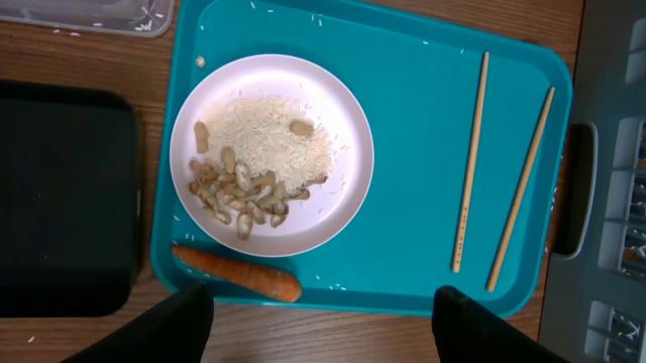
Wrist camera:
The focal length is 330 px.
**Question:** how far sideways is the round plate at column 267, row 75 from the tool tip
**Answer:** 5.2 centimeters left.

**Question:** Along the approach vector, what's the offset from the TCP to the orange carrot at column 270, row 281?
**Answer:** ~16.1 centimeters.

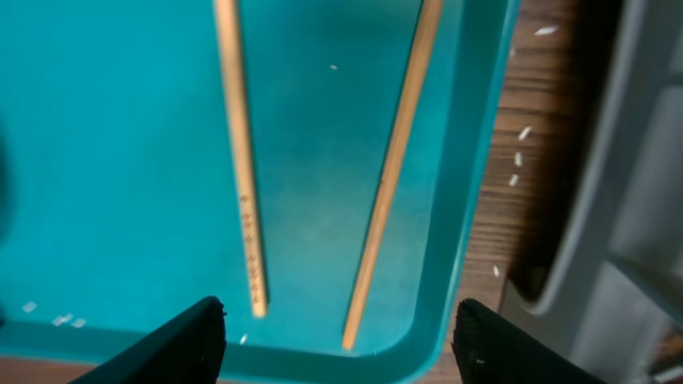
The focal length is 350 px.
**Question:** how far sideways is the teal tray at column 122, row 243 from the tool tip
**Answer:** 11.9 centimeters left.

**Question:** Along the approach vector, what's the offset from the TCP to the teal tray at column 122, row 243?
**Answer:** ~8.6 centimeters.

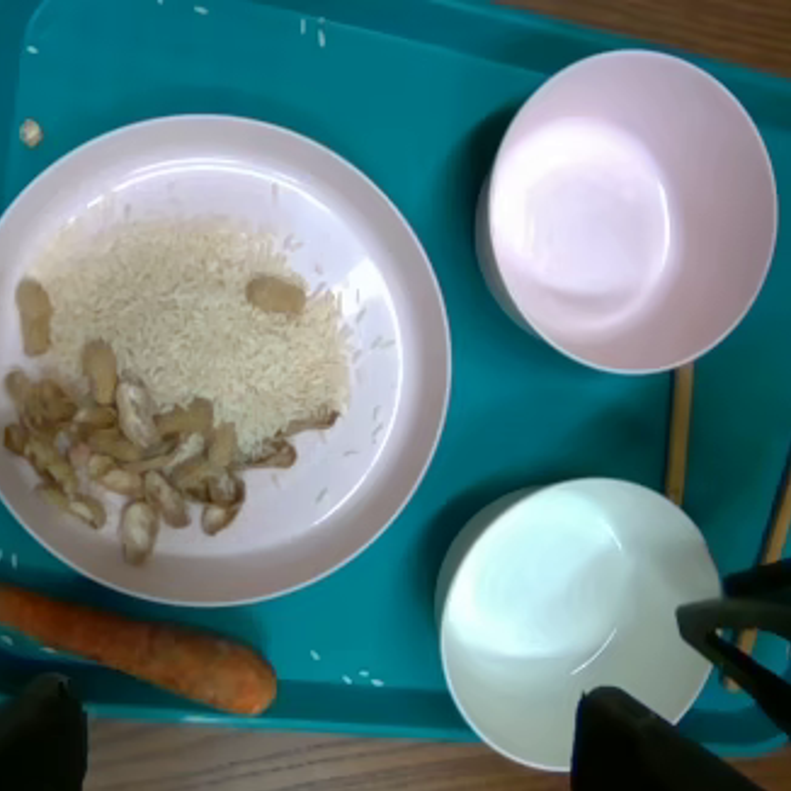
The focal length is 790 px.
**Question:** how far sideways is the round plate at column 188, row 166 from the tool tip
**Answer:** 5.5 centimeters left.

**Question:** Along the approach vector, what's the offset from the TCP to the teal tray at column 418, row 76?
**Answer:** ~28.5 centimeters.

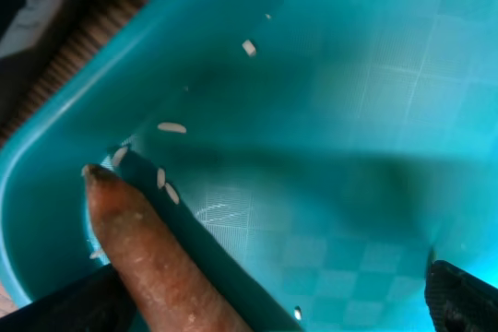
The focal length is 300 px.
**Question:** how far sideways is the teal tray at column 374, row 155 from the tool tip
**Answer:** 2.7 centimeters right.

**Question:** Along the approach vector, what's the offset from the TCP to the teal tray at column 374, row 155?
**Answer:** ~0.7 centimeters.

